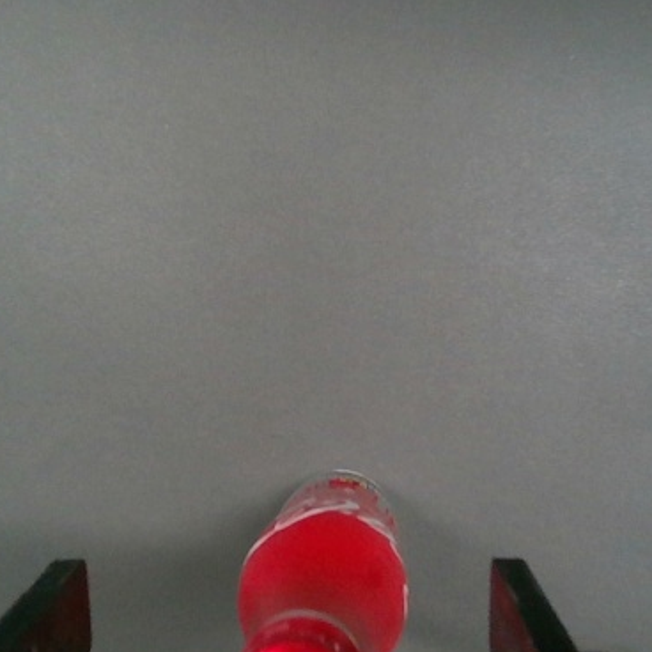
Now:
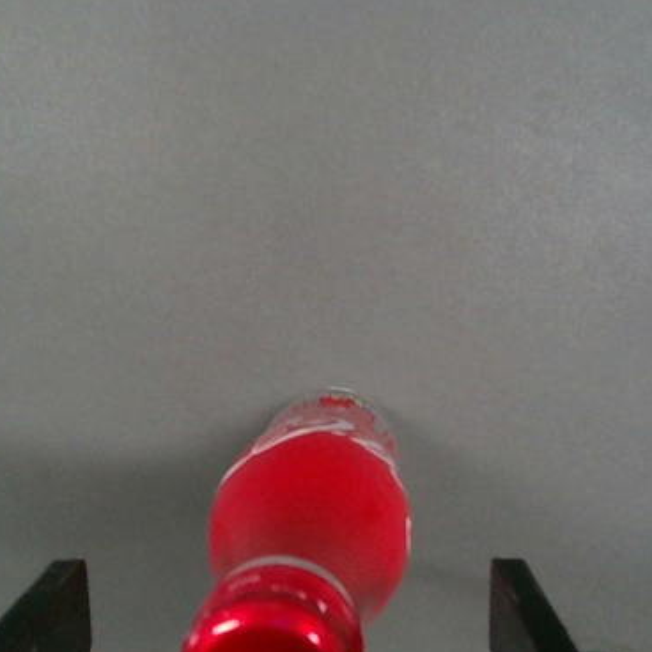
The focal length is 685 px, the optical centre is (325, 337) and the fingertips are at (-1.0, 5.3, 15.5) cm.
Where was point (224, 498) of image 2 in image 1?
[252, 567]
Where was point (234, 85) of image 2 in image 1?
[256, 207]
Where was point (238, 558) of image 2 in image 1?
[268, 614]
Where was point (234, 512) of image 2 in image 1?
[262, 578]
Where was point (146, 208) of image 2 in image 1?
[177, 311]
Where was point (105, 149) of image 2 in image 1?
[144, 260]
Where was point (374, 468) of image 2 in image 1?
[377, 542]
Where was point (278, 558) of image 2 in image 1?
[302, 611]
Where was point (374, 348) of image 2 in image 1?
[377, 435]
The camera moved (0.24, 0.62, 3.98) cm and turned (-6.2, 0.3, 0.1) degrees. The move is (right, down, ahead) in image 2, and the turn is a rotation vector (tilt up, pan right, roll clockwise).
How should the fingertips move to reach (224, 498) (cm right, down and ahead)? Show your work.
Match in image 1: (252, 567)
Lens distortion: small
With the camera's turn undone = (252, 567) rotated by (6.2, -0.3, -0.1) degrees = (251, 487)
Shift in x = 251 − 224 = 27 px
Pixels from centre = 251 − 325 = -74 px
Depth = (focal length × move right − pixels from centre × move ahead) ÷ shift = (685 × 0.24 − (-74) × 3.98) ÷ 27 = (164.4 − (-294.52)) ÷ 27 = 458.92 ÷ 27 = 17.0 cm
Right of the camera = (x − centre x) × depth ÷ focal length = (224 − 325) × 17.0 ÷ 685 = -2.5 cm
Down from the camera = (y − centre y) × depth ÷ focal length = (498 − 337) × 17.0 ÷ 685 = 4.0 cm
Offset = (right, down, depth) − fingertips = (-2.5, 4.0, 17.0) − (-1.0, 5.3, 15.5) = (-1.5, -1.3, 1.5) cm
Between the fingers? no
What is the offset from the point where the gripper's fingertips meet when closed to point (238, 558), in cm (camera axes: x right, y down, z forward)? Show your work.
Match in image 1: (268, 614)
Lens distortion: small
With the camera's turn undone = (268, 614) rotated by (6.2, -0.3, -0.1) degrees = (267, 531)
Shift in x = 267 − 238 = 29 px
Pixels from centre = 267 − 325 = -58 px
Depth = (focal length × move right − pixels from centre × move ahead) ÷ shift = (685 × 0.24 − (-58) × 3.98) ÷ 29 = (164.4 − (-230.84)) ÷ 29 = 395.24 ÷ 29 = 13.6 cm
Right of the camera = (x − centre x) × depth ÷ focal length = (238 − 325) × 13.6 ÷ 685 = -1.7 cm
Down from the camera = (y − centre y) × depth ÷ focal length = (558 − 337) × 13.6 ÷ 685 = 4.4 cm
Offset = (right, down, depth) − fingertips = (-1.7, 4.4, 13.6) − (-1.0, 5.3, 15.5) = (-0.7, -0.9, -1.9) cm
Between the fingers? maybe
